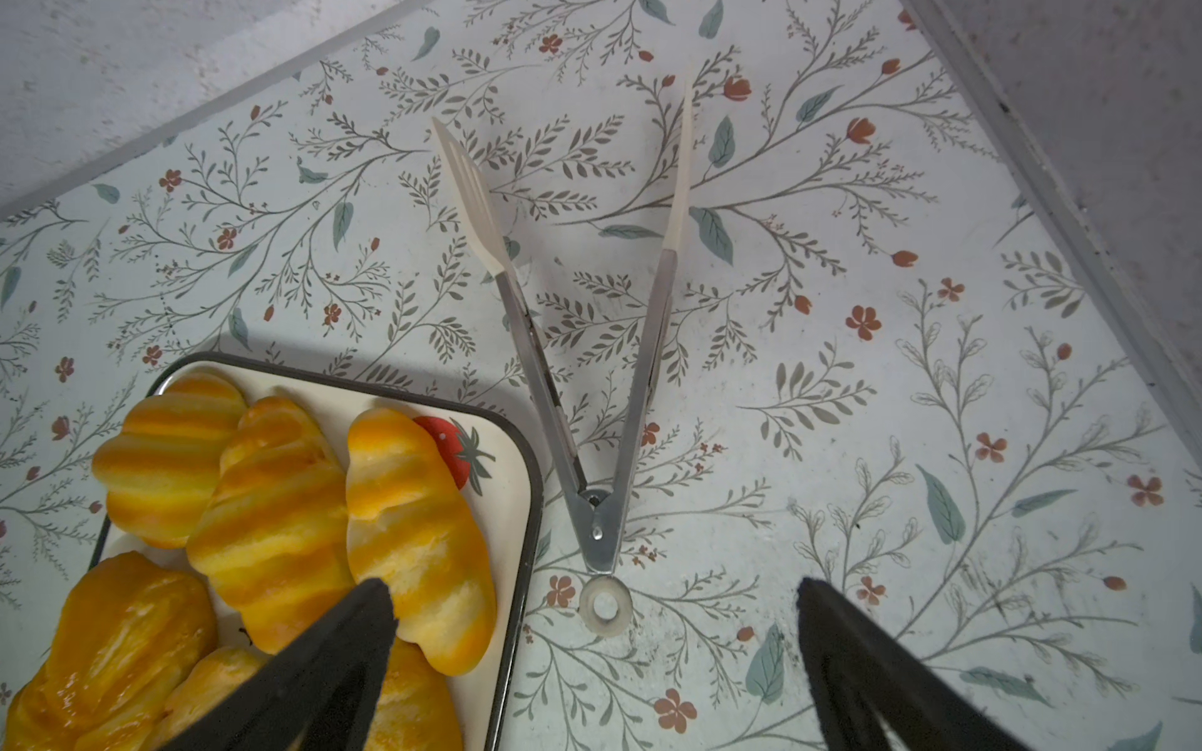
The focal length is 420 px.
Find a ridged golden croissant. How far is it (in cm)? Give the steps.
Position in the image: (415, 541)
Opposite edges: (350, 427), (476, 663)
Span in the image = sqrt((476 - 350)^2 + (663 - 427)^2) = 268 px
Physical span ≈ 12.8 cm
Depth = focal length * physical span / span in the image = 420 * 12.8 / 268 = 20.1 cm
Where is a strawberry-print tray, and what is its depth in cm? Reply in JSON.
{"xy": [494, 467], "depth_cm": 23.7}
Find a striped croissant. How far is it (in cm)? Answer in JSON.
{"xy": [269, 538], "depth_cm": 20.4}
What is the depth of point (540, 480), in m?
0.22
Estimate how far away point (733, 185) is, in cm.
24.7
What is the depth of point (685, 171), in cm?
24.0
